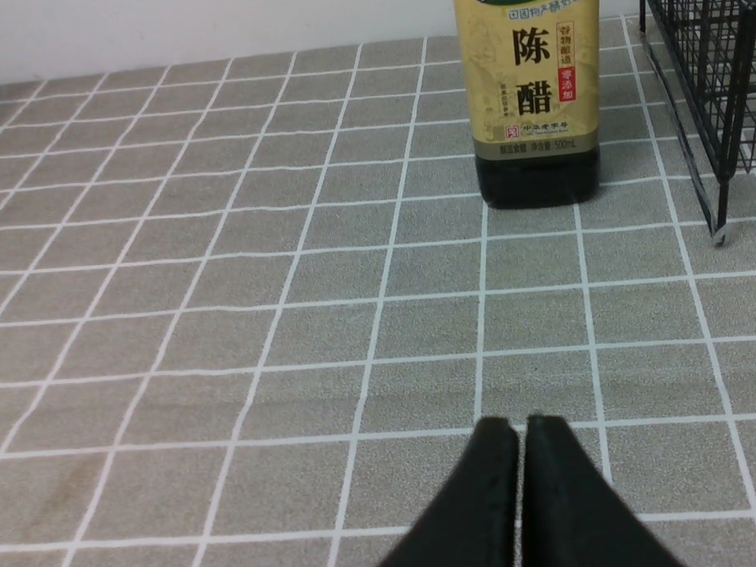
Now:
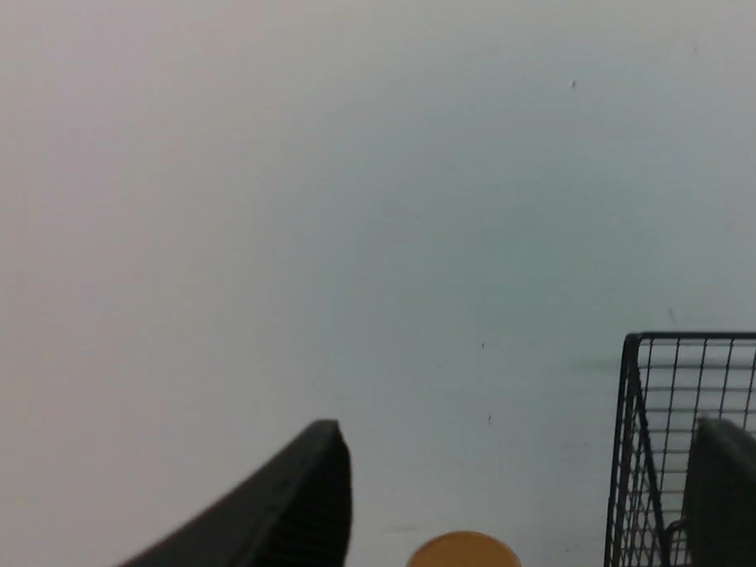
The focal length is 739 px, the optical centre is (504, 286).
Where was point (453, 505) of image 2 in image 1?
out of view
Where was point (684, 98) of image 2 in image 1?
out of view
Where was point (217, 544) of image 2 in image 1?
on the gripper
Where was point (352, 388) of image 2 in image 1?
out of view
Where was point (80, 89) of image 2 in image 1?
out of view
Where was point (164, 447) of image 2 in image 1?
out of view
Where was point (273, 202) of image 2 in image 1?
out of view
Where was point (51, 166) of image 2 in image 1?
out of view
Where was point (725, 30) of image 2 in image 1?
out of view
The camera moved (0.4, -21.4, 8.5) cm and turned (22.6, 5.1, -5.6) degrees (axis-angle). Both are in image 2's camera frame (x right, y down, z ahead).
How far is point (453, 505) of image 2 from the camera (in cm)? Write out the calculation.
Same point in image 1: out of view, so can't triangulate
Estimated depth ~ 43.8 cm
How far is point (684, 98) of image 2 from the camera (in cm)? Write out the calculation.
Same point in image 1: out of view, so can't triangulate
Estimated depth ~ 36.5 cm
